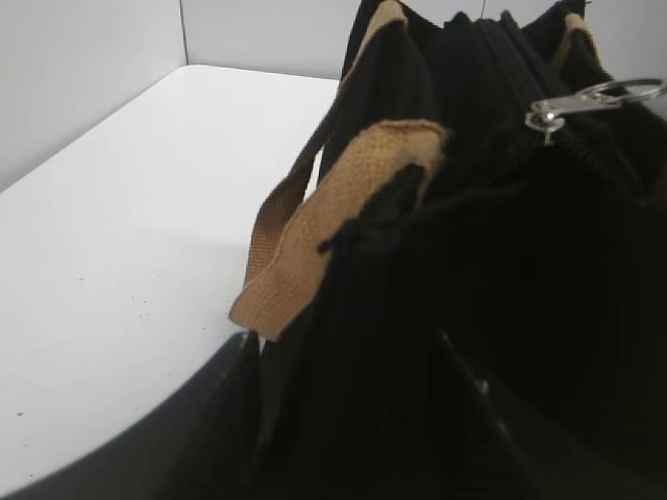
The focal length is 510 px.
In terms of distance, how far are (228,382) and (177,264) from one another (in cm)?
25.1

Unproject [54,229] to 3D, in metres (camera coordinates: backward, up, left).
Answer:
(-0.356, 0.002, 0.192)

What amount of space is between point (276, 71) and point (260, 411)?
1.931 feet

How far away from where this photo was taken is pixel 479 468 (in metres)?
0.083

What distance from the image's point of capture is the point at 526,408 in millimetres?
87

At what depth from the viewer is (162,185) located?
1.339ft

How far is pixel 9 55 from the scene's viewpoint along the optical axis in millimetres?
382

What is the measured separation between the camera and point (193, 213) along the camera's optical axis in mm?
378

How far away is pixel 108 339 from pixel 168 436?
225mm

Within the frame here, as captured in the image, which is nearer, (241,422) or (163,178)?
(241,422)

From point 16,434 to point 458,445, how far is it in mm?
219

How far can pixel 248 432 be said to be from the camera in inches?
4.16

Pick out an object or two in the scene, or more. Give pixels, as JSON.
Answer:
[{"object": "bag", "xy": [500, 293]}]

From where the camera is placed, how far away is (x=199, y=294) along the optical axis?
1.007ft

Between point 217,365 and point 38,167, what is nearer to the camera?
point 217,365

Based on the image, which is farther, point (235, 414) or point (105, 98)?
point (105, 98)

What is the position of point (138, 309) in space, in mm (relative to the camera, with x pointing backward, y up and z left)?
(-295, -44, 112)

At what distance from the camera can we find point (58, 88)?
437mm
